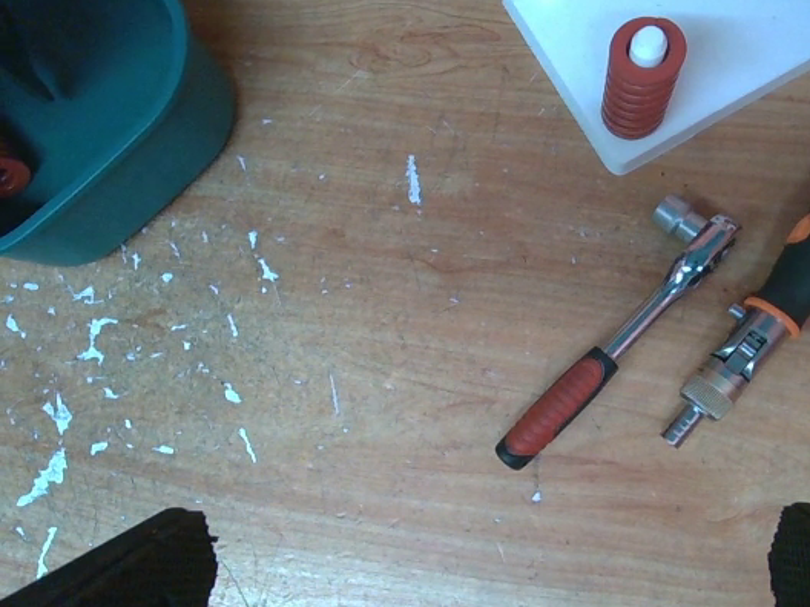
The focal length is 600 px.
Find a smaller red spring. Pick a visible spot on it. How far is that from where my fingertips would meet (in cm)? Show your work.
Where the fingertips would meet: pixel (491, 533), depth ~ 9.6 cm
Smaller red spring: pixel (642, 77), depth ~ 23.3 cm
Forward = object depth - fingertip depth = 23.3 - 9.6 = 13.7 cm
Right of the fingertips ~ 6.0 cm
Down from the fingertips ~ -13.1 cm
Distance = sqrt(forward**2 + right**2 + down**2) = sqrt(13.7**2 + 6.0**2 + (-13.1)**2) = 19.9 cm
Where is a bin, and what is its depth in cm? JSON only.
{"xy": [92, 118], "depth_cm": 33.2}
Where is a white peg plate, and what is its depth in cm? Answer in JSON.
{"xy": [737, 32], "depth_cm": 28.3}
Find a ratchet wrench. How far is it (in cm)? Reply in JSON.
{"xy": [614, 354], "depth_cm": 26.9}
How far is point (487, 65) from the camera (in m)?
0.313
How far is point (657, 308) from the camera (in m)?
0.270
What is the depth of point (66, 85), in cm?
33.7
